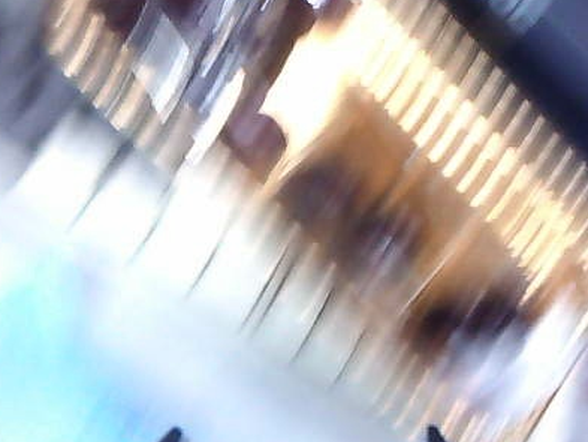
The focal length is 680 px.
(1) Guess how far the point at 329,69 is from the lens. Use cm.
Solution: 28.0 centimetres
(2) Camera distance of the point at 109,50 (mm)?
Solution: 245 millimetres
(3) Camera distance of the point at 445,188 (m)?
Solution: 0.289 metres
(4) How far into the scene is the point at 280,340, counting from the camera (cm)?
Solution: 27.1 centimetres
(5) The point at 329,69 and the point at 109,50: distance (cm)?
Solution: 8.7 centimetres
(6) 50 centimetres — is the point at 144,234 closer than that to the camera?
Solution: yes
